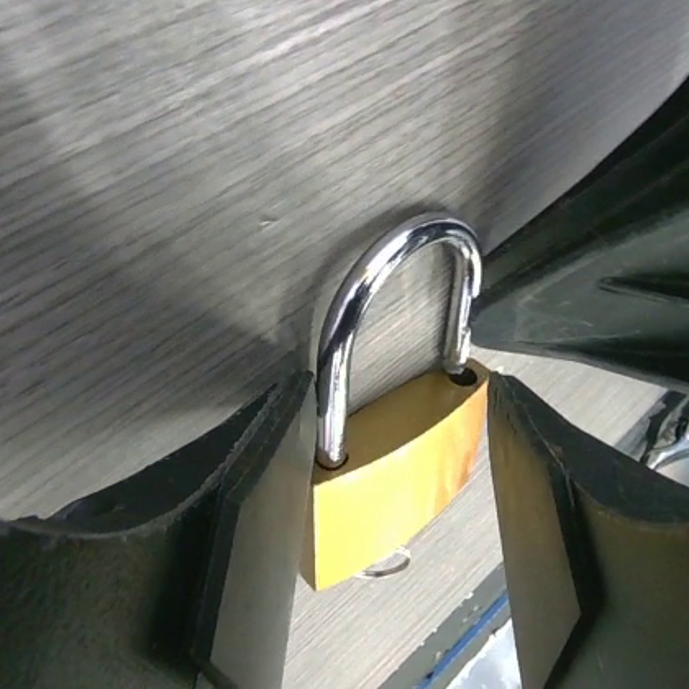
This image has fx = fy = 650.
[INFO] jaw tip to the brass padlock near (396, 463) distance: 31 millimetres
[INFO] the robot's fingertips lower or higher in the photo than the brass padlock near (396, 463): higher
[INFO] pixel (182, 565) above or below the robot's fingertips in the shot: below
